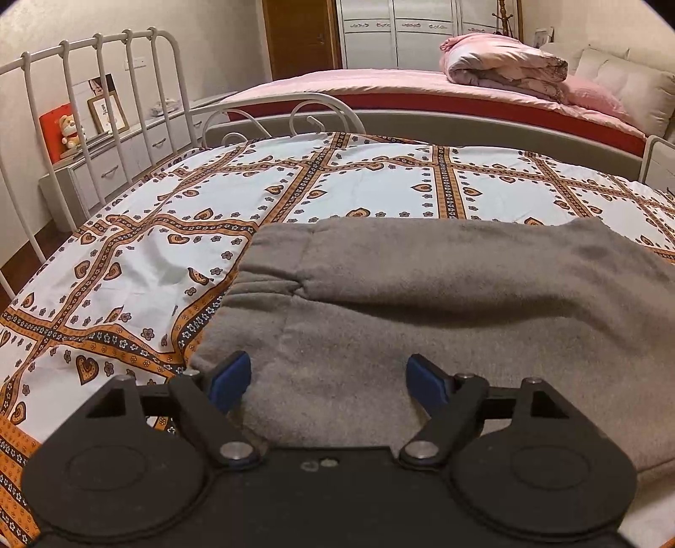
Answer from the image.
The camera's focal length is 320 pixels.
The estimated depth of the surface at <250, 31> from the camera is 115.0 in.
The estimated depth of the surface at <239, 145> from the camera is 24.2 in.
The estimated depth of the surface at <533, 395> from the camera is 3.1 in.
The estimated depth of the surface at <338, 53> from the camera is 118.9 in.
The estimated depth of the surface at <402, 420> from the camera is 5.4 in.
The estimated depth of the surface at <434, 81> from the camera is 42.5 in.
